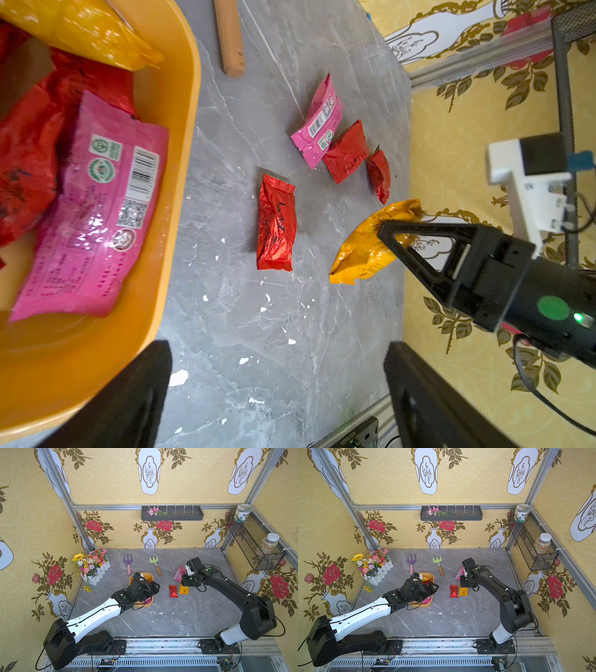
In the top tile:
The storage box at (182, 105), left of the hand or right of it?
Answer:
left
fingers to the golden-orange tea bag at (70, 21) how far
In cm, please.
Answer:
18.9
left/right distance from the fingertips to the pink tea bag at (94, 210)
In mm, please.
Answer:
105 left
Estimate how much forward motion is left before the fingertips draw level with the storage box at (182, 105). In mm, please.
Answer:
135
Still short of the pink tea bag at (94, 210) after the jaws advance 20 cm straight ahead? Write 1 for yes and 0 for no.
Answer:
0
